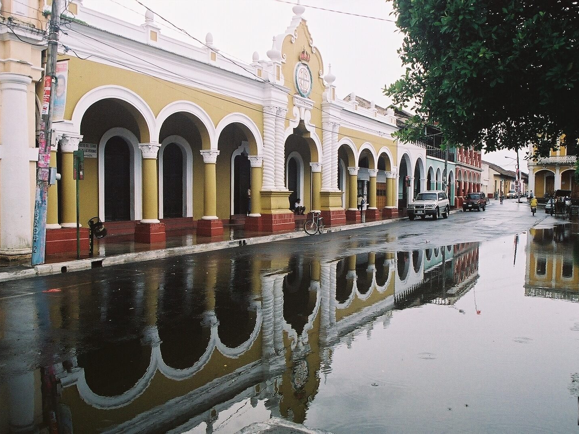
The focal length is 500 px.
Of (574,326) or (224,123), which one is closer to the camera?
(574,326)

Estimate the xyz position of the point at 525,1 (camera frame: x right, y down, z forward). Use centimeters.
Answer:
(373, -340, 784)

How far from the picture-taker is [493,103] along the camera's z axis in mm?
8741

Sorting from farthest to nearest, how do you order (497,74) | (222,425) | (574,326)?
(497,74)
(574,326)
(222,425)

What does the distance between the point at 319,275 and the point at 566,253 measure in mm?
8312

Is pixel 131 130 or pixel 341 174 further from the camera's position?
pixel 341 174

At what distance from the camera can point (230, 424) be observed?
3681 mm

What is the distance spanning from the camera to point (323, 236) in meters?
20.3

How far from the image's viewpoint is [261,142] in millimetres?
20628

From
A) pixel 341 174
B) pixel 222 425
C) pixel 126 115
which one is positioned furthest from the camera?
pixel 341 174

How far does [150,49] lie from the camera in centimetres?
1570

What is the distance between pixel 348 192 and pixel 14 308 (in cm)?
2539

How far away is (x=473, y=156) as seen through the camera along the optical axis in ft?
214

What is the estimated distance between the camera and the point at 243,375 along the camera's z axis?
15.3 ft

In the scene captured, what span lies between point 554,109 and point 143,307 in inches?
283

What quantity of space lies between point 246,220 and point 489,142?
39.4ft

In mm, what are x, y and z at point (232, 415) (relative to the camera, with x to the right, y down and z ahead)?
(-437, 1526, 3819)

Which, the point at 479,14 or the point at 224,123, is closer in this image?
the point at 479,14

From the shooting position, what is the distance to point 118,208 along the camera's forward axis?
18.2 m

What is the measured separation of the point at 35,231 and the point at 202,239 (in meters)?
6.20

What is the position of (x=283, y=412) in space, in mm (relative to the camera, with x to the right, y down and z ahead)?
(-49, 1522, 3879)

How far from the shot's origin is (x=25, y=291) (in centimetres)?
871

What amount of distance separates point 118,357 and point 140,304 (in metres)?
2.54
